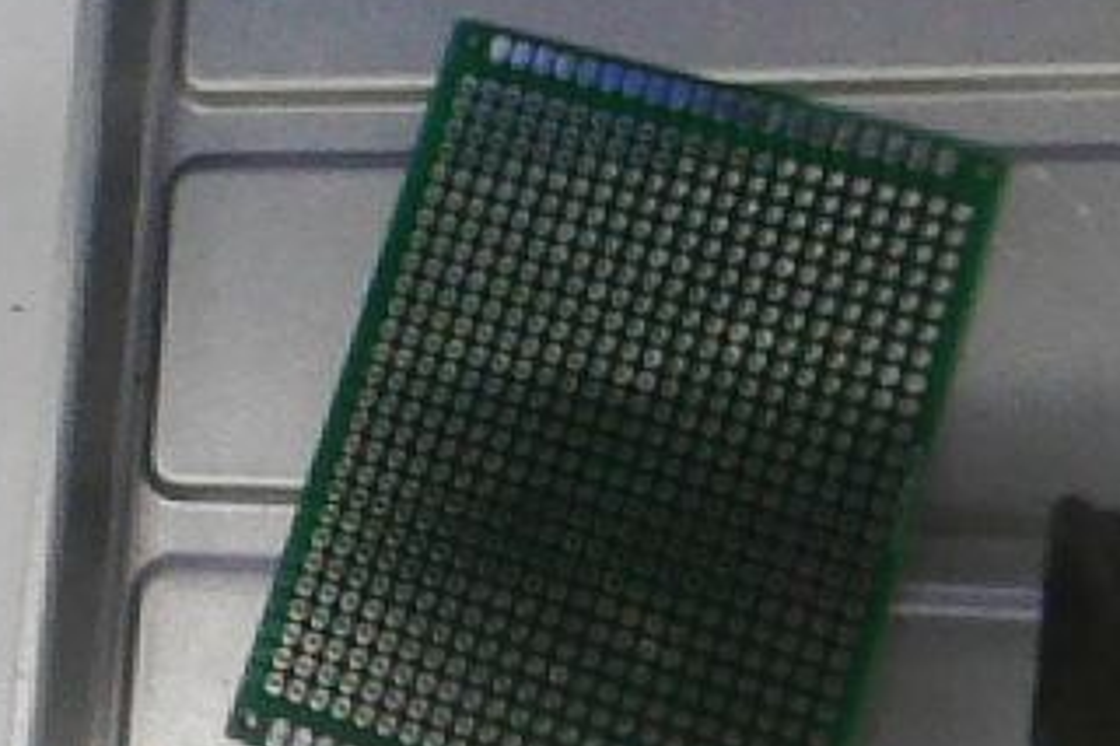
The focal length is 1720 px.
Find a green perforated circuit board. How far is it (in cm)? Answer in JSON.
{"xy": [624, 474], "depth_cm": 17.9}
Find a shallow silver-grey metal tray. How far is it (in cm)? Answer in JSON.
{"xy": [124, 443], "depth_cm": 19.1}
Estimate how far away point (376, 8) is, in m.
0.20
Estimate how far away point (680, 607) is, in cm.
17.4
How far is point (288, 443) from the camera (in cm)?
18.9
